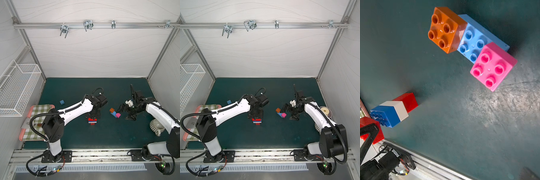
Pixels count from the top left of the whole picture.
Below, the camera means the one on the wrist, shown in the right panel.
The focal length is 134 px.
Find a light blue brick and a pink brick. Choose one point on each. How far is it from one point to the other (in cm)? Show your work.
Light blue brick: at (475, 39), depth ≈ 14.7 cm
Pink brick: at (493, 66), depth ≈ 12.8 cm
Difference in the image plane ≈ 3.5 cm
Depth difference = 14.7 − 12.8 = 1.9 cm
Distance = √(difference in the image plane² + depth difference²) = √(3.5² + 1.9²) = 4.0 cm
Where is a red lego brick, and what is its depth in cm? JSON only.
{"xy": [378, 136], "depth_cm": 23.9}
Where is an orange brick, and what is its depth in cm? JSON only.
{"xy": [443, 29], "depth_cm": 13.7}
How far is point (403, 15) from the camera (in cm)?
22.1
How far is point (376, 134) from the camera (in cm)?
22.9
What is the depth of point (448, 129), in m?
0.277
